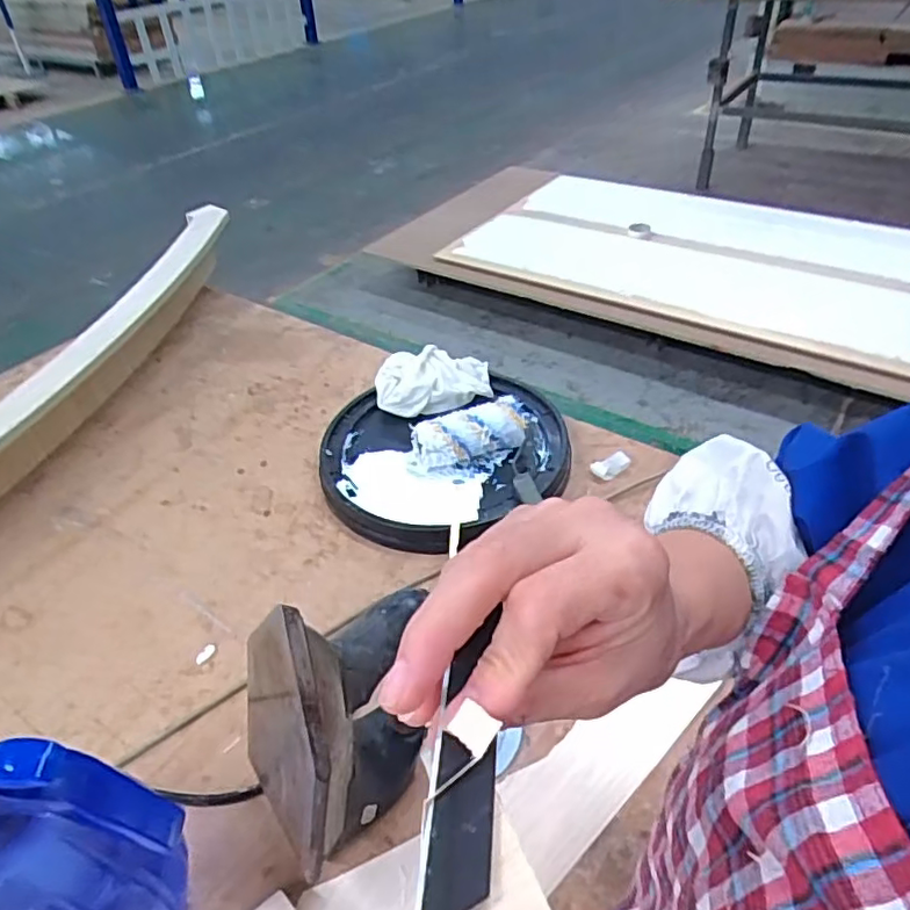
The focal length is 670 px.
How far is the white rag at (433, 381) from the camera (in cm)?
93.1
